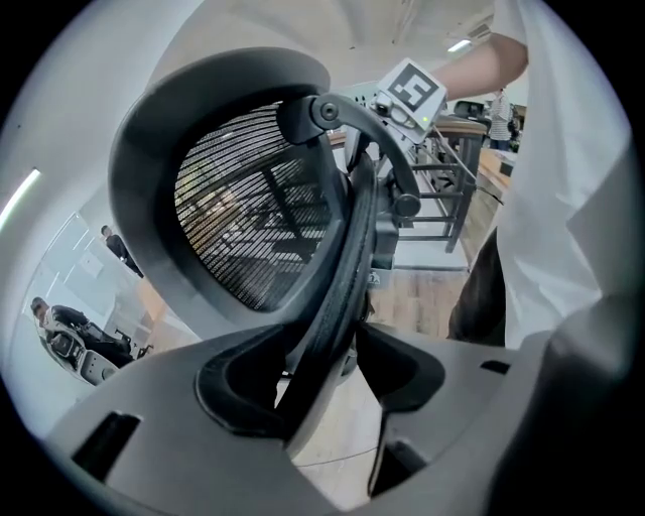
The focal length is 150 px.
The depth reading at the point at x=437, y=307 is 83.2cm.
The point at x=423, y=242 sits 110.8cm from the camera.
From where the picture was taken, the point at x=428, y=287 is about 94.3cm away.
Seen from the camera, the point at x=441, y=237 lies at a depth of 101.7cm.
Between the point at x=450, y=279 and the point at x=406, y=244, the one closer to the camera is the point at x=450, y=279.
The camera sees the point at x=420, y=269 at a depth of 104.5cm.
